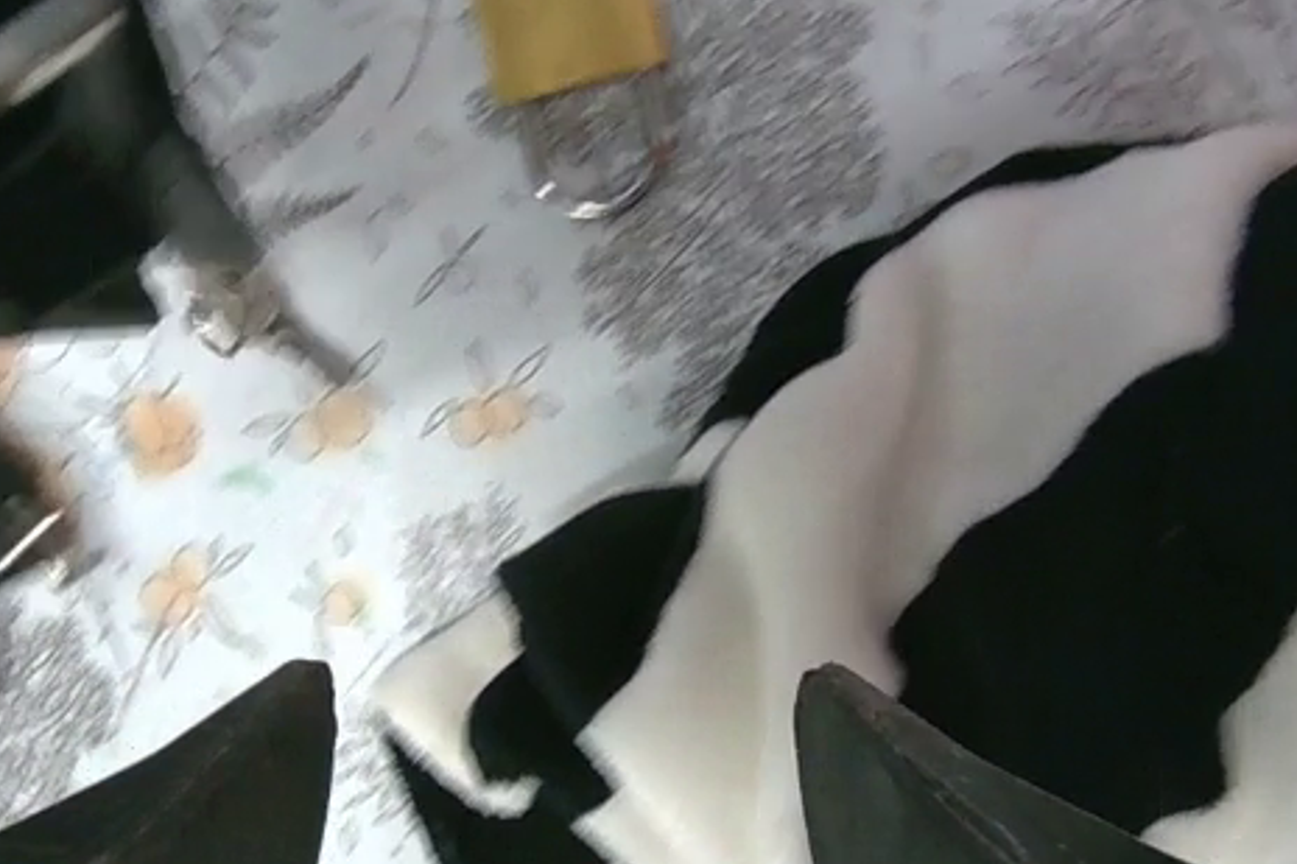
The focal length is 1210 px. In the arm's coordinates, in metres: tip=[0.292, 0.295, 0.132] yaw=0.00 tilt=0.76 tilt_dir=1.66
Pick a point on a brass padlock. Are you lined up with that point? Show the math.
Brass padlock: pixel (571, 20)
Spot straight below the gripper: (604, 590)
Gap right in the image ≈ -0.008 m
Gap up in the image ≈ 0.111 m
Image right, in the arm's axes = (cos(yaw), sin(yaw)) = (cos(0.00), sin(0.00)) = (1.000, 0.000)
Image up, in the arm's axes = (-sin(yaw), cos(yaw)) = (0.000, 1.000)
Move = gap right × image right + gap up × image up = -0.008 × (1.000, 0.000) + 0.111 × (0.000, 1.000) = (-0.008, 0.111) m
New position = tip + move = (0.292, 0.295) + (-0.008, 0.111) = (0.284, 0.406) m
Distance to move = √((-0.008)² + 0.111²) = 0.111 m
Lined up (within 0.02 m)? 0.111 ≥ 0.02, so no
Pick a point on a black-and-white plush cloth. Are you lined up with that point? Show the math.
Black-and-white plush cloth: pixel (1189, 462)
Spot straight below the gripper: (604, 590)
Gap right in the image ≈ 0.086 m
Gap up in the image ≈ 0.025 m
Image right, in the arm's axes = (cos(yaw), sin(yaw)) = (cos(0.00), sin(0.00)) = (1.000, 0.000)
Image up, in the arm's axes = (-sin(yaw), cos(yaw)) = (0.000, 1.000)
Move = gap right × image right + gap up × image up = 0.086 × (1.000, 0.000) + 0.025 × (0.000, 1.000) = (0.086, 0.025) m
New position = tip + move = (0.292, 0.295) + (0.086, 0.025) = (0.378, 0.320) m
Distance to move = √(0.086² + 0.025²) = 0.090 m
Lined up (within 0.02 m)? 0.090 ≥ 0.02, so no
